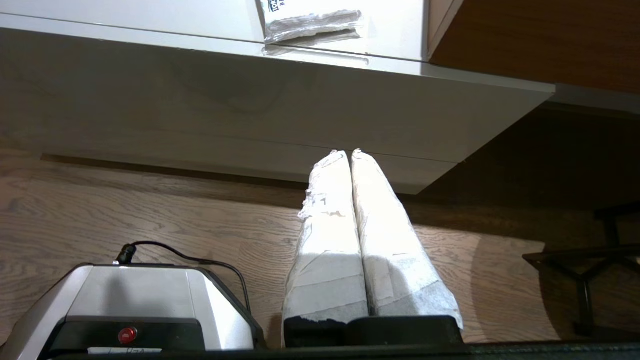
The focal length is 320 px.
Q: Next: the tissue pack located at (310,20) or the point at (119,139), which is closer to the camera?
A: It's the tissue pack located at (310,20).
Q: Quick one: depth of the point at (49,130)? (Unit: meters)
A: It's roughly 0.684 m from the lens.
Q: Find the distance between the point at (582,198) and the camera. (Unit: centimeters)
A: Somewhere near 100.3 cm.
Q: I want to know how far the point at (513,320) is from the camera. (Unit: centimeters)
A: Its depth is about 88.5 cm.
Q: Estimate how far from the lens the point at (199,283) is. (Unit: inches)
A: I'd say 24.4 in.
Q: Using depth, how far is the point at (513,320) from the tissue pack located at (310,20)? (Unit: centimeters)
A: My estimate is 95.3 cm.
